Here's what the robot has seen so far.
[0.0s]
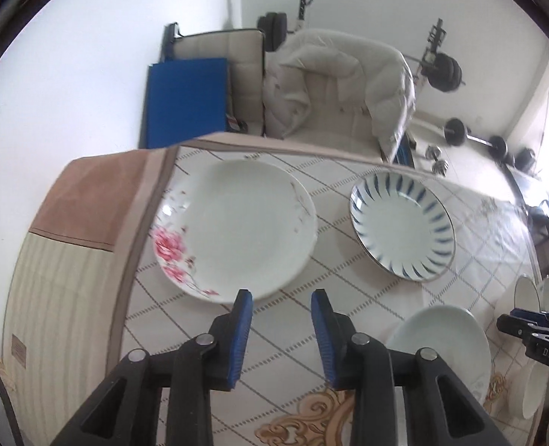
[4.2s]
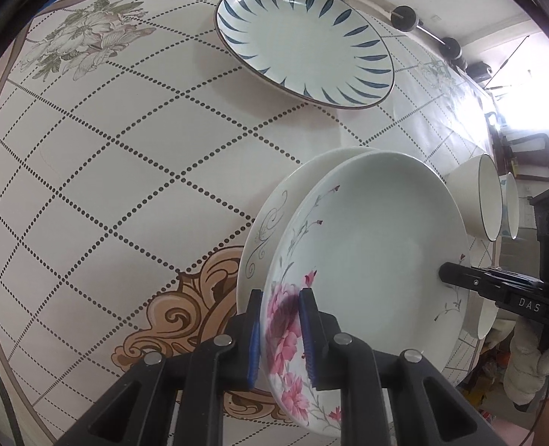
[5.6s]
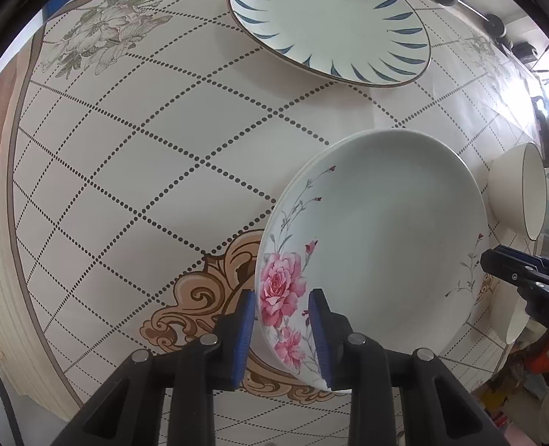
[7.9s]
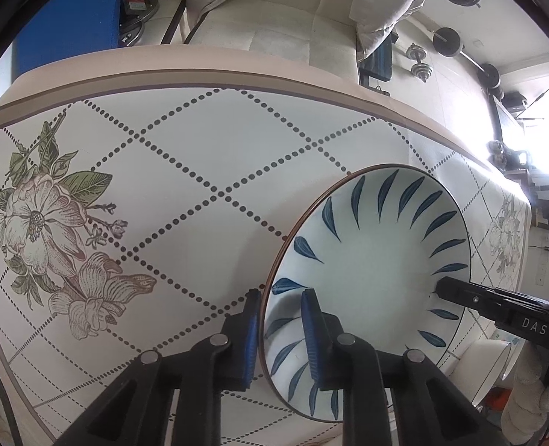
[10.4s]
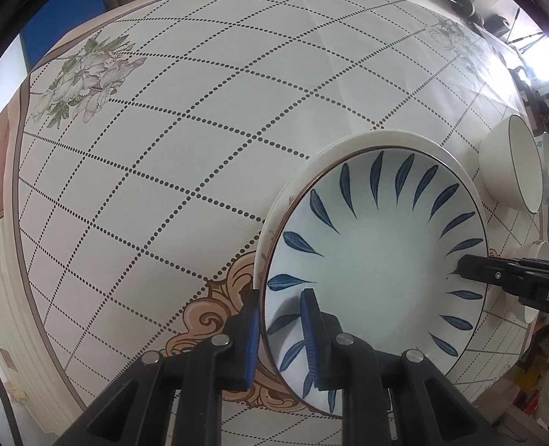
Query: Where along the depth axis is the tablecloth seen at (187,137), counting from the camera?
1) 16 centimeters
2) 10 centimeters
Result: 1) 16 centimeters
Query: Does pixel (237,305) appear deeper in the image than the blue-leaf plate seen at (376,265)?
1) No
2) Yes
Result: 2) Yes
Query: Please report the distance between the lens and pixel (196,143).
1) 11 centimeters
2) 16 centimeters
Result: 2) 16 centimeters
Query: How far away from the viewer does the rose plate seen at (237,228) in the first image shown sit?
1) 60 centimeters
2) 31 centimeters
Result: 2) 31 centimeters
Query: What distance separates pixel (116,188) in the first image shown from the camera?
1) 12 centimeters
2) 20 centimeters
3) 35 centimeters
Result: 3) 35 centimeters
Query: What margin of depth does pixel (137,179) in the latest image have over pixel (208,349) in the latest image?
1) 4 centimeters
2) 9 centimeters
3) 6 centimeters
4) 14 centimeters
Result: 2) 9 centimeters
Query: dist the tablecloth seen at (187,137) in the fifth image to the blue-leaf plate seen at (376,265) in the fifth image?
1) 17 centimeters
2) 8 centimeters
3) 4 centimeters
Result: 1) 17 centimeters
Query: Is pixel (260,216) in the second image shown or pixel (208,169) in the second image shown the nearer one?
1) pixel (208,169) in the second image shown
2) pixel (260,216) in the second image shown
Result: 2) pixel (260,216) in the second image shown
